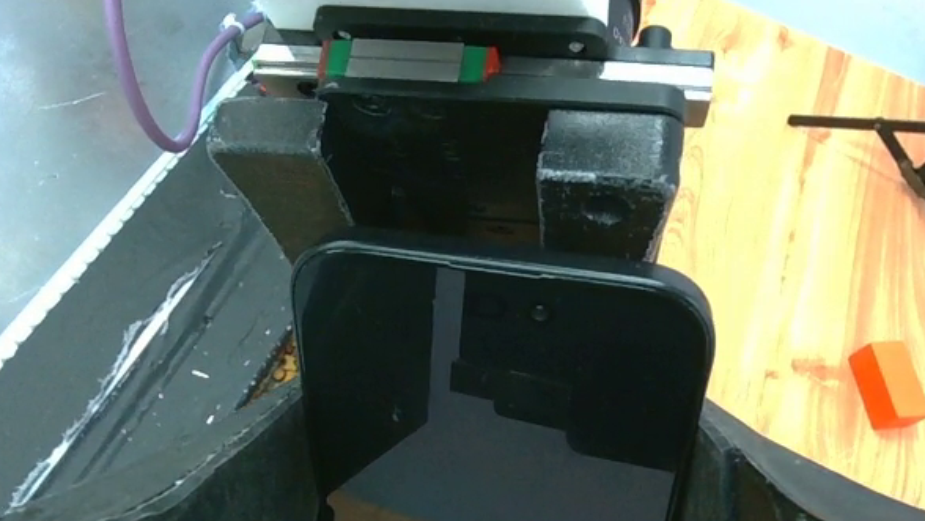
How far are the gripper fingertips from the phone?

36 mm

